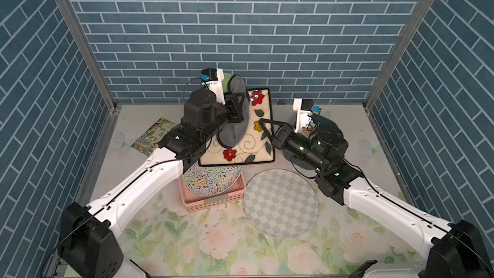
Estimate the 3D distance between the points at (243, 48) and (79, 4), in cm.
59.2
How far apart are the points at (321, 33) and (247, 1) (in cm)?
30.9
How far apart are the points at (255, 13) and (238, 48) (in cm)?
14.9
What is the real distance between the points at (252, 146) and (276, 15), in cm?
51.0
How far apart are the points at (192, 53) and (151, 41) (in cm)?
16.3
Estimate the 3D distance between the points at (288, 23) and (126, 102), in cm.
80.2
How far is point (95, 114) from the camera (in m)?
1.14
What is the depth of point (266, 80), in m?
1.17
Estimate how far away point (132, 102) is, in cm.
126.9
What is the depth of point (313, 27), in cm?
98.4
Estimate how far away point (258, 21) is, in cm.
95.9
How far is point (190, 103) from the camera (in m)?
0.55
